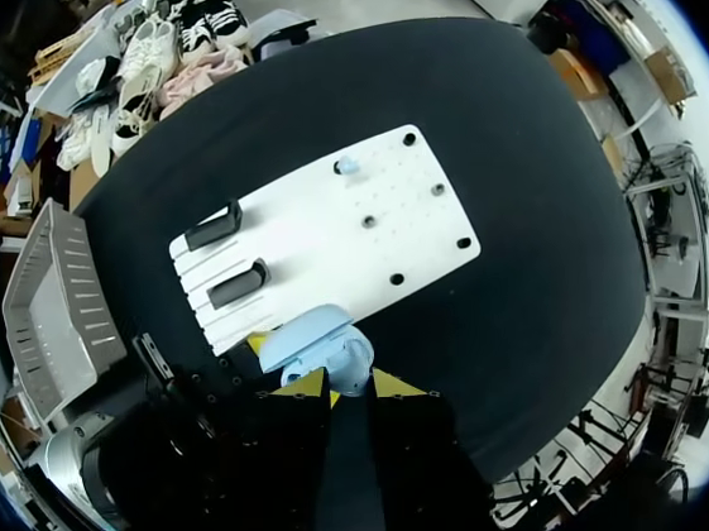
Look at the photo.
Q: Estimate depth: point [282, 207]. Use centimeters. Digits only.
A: 24.7
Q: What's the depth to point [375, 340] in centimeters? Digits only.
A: 26.0
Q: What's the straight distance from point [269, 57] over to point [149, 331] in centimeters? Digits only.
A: 37.5
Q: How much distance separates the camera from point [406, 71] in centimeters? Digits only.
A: 26.6
